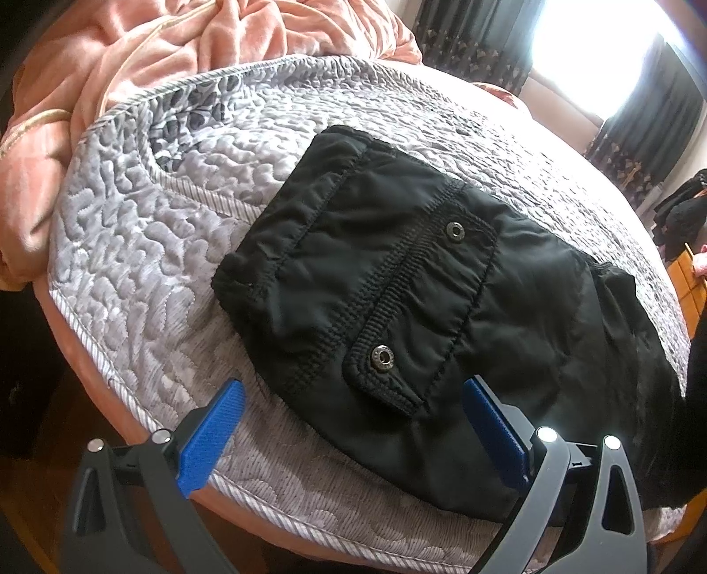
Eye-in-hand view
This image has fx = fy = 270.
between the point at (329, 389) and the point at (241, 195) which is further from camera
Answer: The point at (241, 195).
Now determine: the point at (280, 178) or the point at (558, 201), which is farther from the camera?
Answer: The point at (558, 201).
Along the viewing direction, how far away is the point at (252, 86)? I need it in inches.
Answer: Roughly 10.1 in.
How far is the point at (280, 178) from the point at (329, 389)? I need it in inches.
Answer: Roughly 6.7 in.
